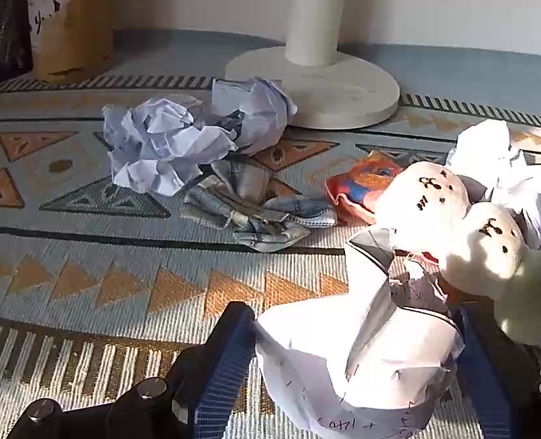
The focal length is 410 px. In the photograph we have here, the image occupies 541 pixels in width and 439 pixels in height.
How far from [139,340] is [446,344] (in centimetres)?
12.6

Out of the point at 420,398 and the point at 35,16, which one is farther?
the point at 35,16

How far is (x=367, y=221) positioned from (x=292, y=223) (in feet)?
0.140

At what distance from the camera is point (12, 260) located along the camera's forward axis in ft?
0.620

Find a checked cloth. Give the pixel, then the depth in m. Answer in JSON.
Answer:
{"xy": [257, 208], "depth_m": 0.211}

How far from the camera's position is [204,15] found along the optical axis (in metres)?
0.403

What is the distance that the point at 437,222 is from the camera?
0.167 meters

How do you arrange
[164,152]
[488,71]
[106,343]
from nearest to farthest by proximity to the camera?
[106,343] → [164,152] → [488,71]

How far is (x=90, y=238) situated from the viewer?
206mm

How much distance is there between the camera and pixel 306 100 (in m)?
0.303

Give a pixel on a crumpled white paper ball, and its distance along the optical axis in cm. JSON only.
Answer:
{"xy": [360, 363], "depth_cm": 8.8}

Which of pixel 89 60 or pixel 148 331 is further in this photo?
pixel 89 60

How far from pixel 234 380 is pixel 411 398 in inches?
1.78

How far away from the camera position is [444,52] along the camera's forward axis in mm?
404

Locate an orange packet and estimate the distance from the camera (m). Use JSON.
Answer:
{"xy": [360, 182], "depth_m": 0.222}

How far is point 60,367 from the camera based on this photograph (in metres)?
0.149

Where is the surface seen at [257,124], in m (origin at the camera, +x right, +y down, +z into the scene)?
(-0.009, -0.059, 0.248)

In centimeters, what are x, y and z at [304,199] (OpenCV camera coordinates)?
(1.8, -1.1, 22.0)

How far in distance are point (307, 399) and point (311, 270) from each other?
0.104 m

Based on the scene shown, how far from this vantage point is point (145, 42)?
16.07 inches
